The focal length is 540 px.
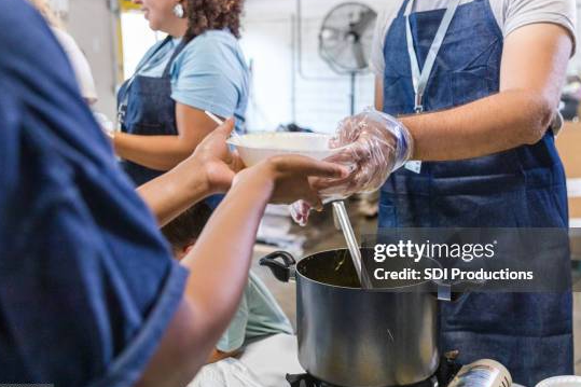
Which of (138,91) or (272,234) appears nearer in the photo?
(138,91)

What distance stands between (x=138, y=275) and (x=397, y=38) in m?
1.02

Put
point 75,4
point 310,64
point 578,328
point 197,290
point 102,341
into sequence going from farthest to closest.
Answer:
point 310,64, point 75,4, point 578,328, point 197,290, point 102,341

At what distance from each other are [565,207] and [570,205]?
7.82 feet

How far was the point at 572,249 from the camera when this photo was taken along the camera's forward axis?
10.1 feet

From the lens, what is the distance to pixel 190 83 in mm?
1400

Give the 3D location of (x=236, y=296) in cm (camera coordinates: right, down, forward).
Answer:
(-4, 8, 43)

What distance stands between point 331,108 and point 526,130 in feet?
15.9

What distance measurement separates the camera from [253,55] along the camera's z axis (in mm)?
6111

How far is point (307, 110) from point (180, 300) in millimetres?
5642

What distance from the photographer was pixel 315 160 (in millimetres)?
667

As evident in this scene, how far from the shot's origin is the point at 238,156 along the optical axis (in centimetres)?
83

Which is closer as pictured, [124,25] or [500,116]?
[500,116]

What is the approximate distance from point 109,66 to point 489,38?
1901mm

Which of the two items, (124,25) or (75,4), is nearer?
(124,25)

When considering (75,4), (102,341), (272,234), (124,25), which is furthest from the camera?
(272,234)

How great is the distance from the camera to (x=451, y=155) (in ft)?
3.24

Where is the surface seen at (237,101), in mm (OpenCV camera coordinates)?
(-146, -253, 1502)

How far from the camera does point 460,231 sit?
112cm

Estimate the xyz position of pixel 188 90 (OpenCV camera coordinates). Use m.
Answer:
(-0.26, -0.27, 1.40)

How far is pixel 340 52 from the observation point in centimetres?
474

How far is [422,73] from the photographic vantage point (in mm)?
1152

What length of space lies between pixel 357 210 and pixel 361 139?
3.66m
